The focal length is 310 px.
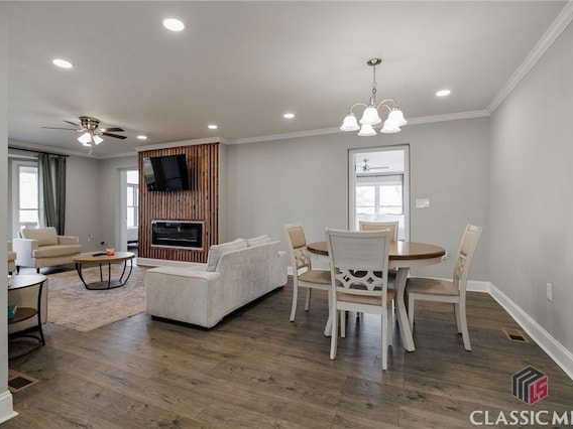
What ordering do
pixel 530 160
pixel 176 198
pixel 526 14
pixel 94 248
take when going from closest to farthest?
pixel 526 14 → pixel 530 160 → pixel 176 198 → pixel 94 248

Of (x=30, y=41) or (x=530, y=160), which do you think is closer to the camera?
(x=30, y=41)

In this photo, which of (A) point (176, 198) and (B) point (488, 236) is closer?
(B) point (488, 236)

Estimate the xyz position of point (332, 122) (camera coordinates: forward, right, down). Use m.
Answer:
(4.86, 0.71, -1.45)

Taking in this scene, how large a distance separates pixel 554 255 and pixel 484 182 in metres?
2.19

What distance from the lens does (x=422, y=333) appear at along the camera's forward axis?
9.60ft

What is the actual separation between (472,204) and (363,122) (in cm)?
260

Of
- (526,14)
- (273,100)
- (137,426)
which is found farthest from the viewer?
(273,100)

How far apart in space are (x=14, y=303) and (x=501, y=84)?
5235 millimetres

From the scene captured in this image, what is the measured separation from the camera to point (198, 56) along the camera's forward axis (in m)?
2.71

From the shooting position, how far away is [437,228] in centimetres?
463

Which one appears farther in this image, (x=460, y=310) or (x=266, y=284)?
(x=266, y=284)

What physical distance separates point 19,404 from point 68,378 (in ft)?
1.02

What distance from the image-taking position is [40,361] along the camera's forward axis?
2.27 metres

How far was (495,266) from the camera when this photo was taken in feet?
13.6

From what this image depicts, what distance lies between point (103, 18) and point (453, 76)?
319 cm

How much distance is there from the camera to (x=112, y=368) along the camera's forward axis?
220 centimetres

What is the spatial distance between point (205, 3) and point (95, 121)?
338 centimetres

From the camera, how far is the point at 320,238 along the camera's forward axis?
5.31m

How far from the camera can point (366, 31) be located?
2387 mm

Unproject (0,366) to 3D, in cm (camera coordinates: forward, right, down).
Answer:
(162, -158, 84)

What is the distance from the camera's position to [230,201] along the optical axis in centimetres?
613

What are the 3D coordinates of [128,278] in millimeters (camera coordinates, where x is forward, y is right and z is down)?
(4970, -2621, 1060)
